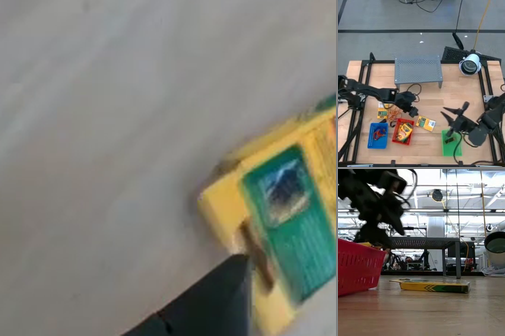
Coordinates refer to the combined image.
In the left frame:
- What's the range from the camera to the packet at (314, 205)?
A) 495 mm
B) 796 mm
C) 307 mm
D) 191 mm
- D
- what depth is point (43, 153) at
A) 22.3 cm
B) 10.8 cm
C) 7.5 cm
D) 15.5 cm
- D
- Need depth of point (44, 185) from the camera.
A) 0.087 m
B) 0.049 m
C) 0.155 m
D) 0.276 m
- C
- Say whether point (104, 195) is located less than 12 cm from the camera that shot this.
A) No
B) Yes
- A
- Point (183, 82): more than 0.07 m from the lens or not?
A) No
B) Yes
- B
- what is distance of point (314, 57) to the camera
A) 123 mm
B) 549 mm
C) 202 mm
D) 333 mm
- C
